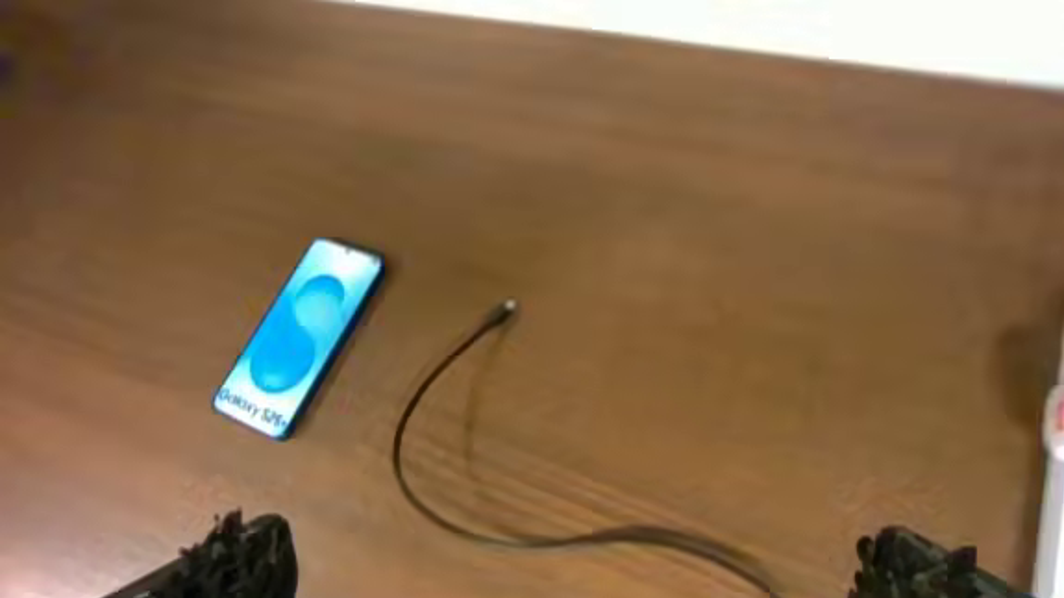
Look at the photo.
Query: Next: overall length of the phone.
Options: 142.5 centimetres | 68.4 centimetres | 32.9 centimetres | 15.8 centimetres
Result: 15.8 centimetres
